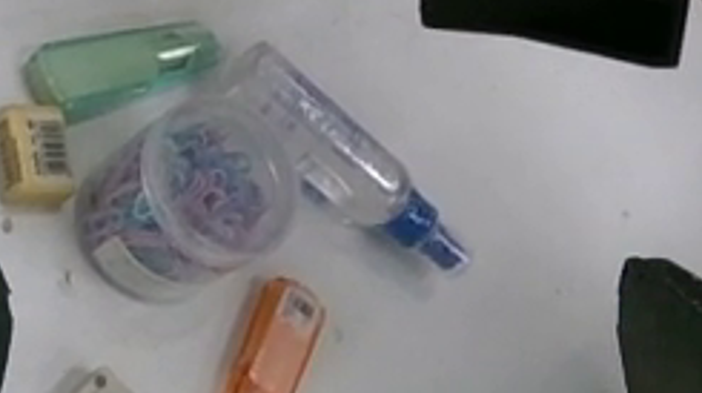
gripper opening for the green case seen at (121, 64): 0.027 m
